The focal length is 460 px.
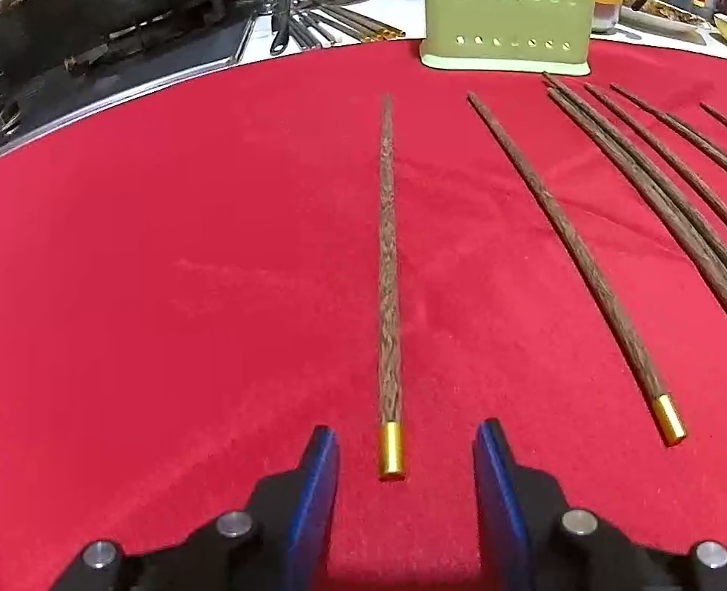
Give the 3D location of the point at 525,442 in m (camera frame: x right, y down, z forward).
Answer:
(0.047, 0.043, 0.123)

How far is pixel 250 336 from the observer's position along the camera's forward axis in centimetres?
16.1

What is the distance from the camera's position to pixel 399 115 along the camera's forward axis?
0.879ft

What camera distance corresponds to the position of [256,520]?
0.244 ft

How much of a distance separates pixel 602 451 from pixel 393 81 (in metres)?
0.285

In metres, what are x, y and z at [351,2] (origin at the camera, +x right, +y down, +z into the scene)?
(-0.027, -0.438, 0.582)

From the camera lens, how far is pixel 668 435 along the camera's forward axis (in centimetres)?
11.3

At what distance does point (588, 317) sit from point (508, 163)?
105 mm

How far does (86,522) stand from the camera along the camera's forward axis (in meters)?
0.117

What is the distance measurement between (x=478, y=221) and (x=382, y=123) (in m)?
0.108

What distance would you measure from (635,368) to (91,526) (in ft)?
0.618

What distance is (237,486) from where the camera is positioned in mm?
123

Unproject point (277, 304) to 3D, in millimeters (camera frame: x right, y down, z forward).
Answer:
(-32, 3, 170)

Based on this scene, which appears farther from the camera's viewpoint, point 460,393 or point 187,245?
point 187,245

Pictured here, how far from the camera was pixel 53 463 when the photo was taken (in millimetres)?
132

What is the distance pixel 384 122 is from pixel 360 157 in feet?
0.139

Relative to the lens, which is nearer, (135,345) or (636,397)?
(636,397)

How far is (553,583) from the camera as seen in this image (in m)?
0.058

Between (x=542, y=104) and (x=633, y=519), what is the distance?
261 mm

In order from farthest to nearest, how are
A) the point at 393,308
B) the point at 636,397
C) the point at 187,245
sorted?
the point at 187,245 > the point at 393,308 > the point at 636,397

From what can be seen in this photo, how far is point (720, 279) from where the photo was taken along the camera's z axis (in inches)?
5.84

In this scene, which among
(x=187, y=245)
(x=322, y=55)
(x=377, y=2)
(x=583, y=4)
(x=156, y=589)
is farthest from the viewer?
(x=377, y=2)

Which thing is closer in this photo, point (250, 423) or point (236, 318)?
point (250, 423)
